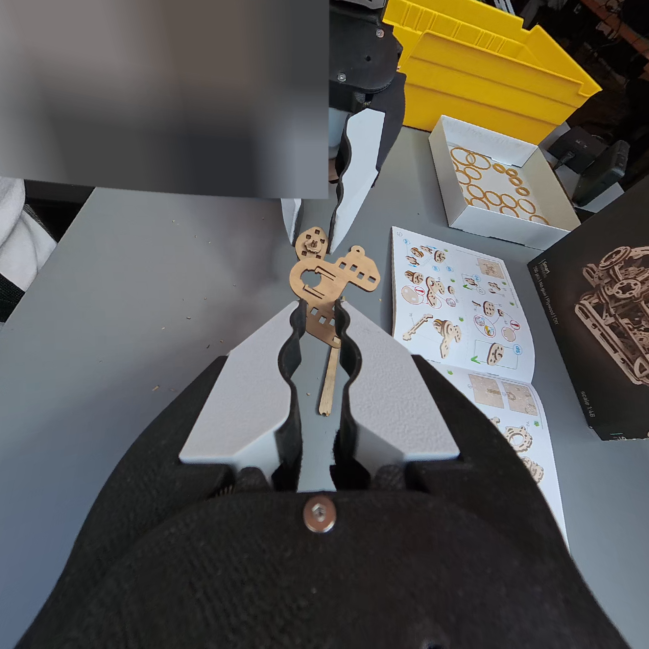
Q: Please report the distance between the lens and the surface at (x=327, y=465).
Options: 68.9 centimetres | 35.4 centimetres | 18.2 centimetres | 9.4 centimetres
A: 18.2 centimetres
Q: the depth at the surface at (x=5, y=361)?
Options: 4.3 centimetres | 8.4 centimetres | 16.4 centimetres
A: 16.4 centimetres
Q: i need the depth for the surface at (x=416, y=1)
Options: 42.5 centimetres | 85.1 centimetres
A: 42.5 centimetres
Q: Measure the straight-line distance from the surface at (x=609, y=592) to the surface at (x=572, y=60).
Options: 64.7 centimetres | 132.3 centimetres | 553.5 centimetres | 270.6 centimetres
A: 64.7 centimetres
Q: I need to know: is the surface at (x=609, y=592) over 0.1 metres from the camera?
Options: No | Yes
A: Yes
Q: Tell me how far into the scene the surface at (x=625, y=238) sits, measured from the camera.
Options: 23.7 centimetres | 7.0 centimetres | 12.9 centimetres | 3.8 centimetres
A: 23.7 centimetres
